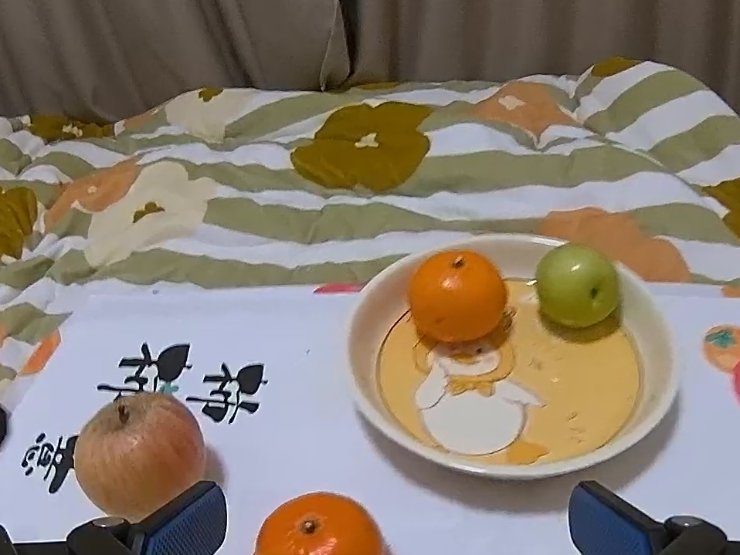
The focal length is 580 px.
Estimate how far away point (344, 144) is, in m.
0.976
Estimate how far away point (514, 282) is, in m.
0.397
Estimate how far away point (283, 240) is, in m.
0.832
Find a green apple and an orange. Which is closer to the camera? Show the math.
Green apple: pixel (575, 279), depth ≈ 33.2 cm
Orange: pixel (317, 547), depth ≈ 23.3 cm
Comparison: 23.3 < 33.2
Closer to the camera: orange
